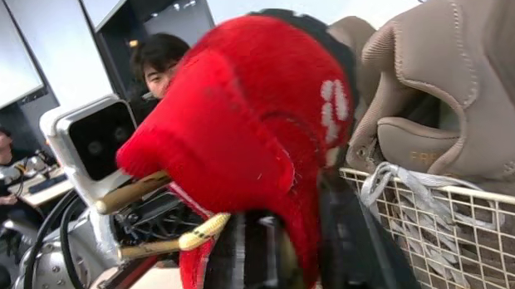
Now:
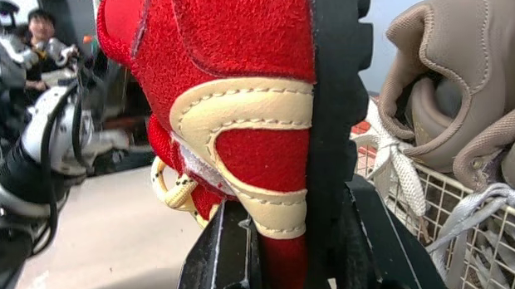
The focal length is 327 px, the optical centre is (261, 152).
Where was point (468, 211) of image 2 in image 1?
[370, 189]
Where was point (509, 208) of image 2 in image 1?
[395, 178]
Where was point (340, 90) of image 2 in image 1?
moved
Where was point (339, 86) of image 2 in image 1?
moved
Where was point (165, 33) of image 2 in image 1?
moved
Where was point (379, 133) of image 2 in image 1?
hidden
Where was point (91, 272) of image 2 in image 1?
out of view
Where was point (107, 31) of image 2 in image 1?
moved
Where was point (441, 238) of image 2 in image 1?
hidden
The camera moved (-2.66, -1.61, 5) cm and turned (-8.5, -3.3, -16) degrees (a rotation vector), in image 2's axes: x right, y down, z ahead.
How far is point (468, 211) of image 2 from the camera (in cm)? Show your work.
Match in image 1: (370, 189)
Lens distortion: small
Corrected for the turn = (370, 189) rotated by (8.5, 3.3, 16) degrees = (382, 173)
Disparity in x = 382 - 468 = -86 px
Pixels from centre = 382 - 261 = 121 px
Depth = (focal length * move right - pixels from centre * move ahead) / disparity = (327 * (-2.66) - 121 * 5) / (-86) = (-869.82 - 605) / (-86) = -1474.82 / (-86) = 17.1 cm
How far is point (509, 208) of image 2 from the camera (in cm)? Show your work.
Match in image 1: (395, 178)
Lens distortion: too large to triangulate
Depth by eye ≈ 15.5 cm
